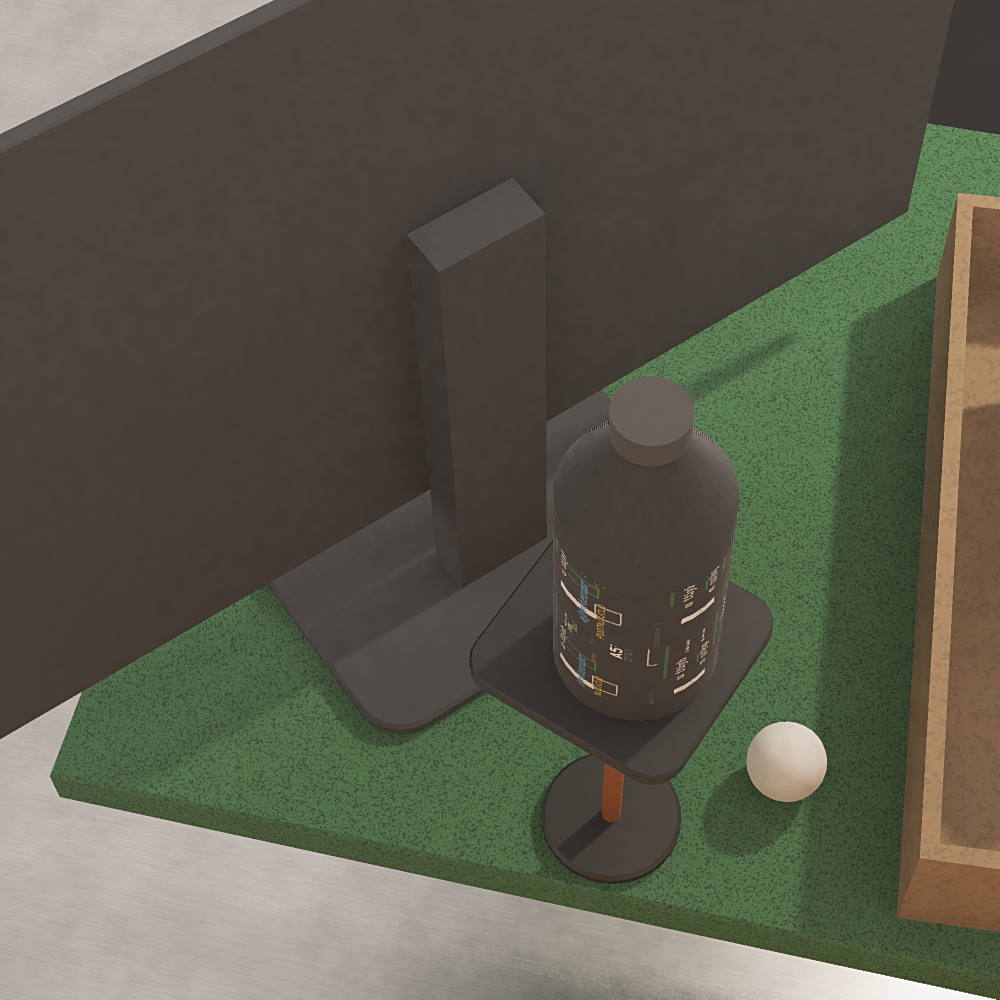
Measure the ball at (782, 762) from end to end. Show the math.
Actual size ≈ 3.9 cm
Edges: (746, 762), (826, 762)
Size in pixels = 826 − 746 = 80 px
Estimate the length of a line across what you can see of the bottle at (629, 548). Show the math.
Actual size ≈ 6.8 cm
Edges: (553, 548), (732, 548)
Size in pixels = 732 − 553 = 179 px
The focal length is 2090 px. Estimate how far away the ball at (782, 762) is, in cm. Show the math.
Distance from the camera = focal length × actual size / size in pixels = 2090 × 3.9 / 80 = 101.9 cm
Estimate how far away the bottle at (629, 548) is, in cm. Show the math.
Distance from the camera = focal length × actual size / size in pixels = 2090 × 6.8 / 179 = 79.4 cm
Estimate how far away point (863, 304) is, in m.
1.220
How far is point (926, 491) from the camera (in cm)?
113.5
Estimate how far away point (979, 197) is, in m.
1.164
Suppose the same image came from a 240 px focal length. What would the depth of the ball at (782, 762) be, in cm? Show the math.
Distance from the camera = focal length × actual size / size in pixels = 240 × 3.9 / 80 = 11.7 cm
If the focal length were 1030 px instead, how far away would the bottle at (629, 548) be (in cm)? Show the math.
Distance from the camera = focal length × actual size / size in pixels = 1030 × 6.8 / 179 = 39.1 cm
